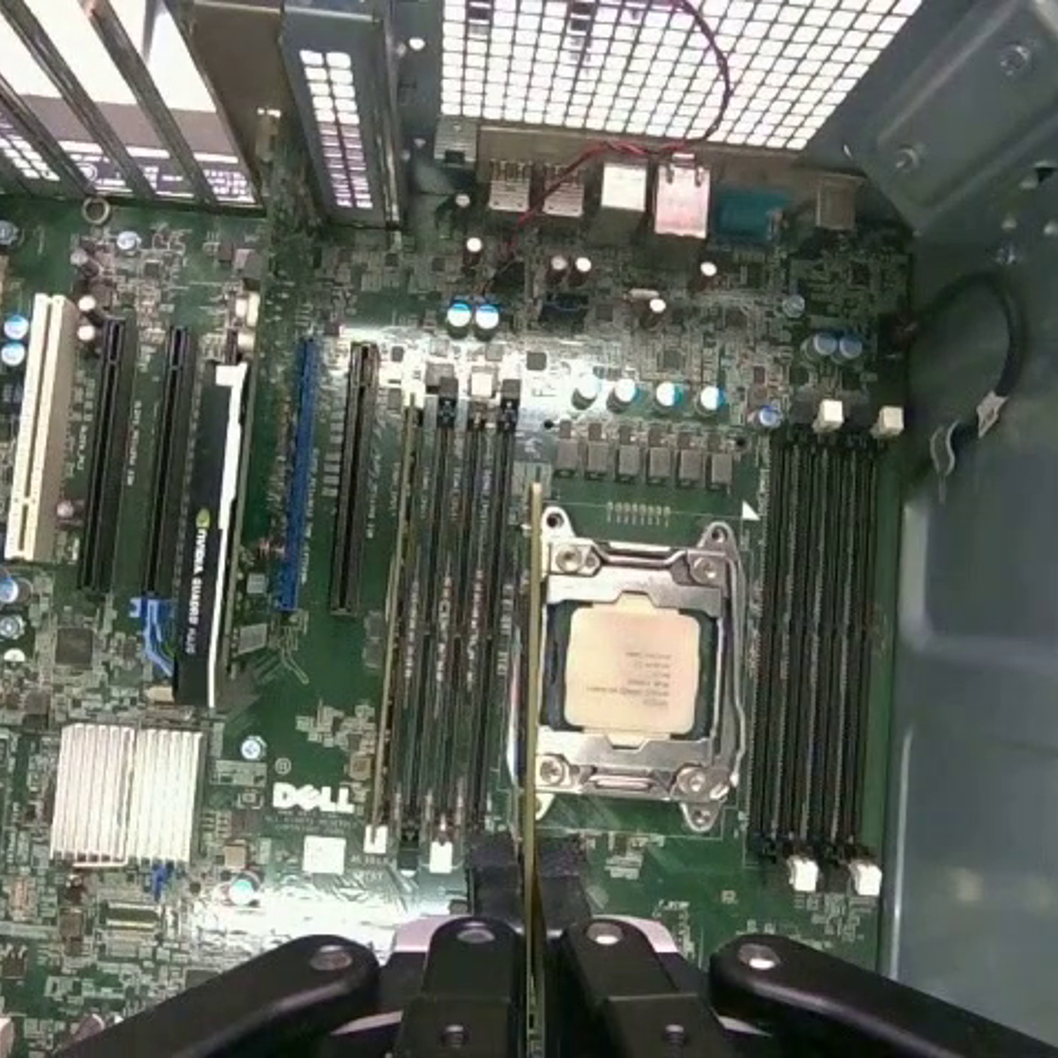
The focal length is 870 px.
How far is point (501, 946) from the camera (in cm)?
11.4
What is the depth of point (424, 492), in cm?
28.9
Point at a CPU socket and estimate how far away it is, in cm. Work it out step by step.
Location: (640, 618)
Opposite edges: (638, 800), (643, 544)
Size in pixels = √((643 − 638)² + (800 − 544)²) = 256 px
True size ≈ 8.3 cm
Depth = focal length × true size ÷ size in pixels = 870 × 8.3 ÷ 256 = 28.2 cm
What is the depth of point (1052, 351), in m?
0.23
